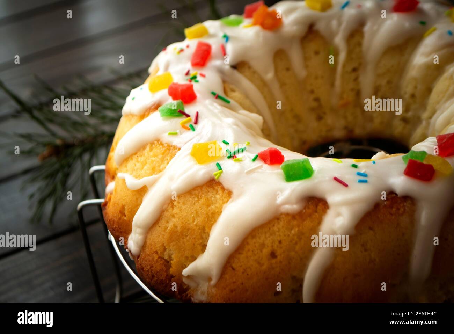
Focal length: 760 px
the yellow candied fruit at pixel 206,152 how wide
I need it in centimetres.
0.9 centimetres
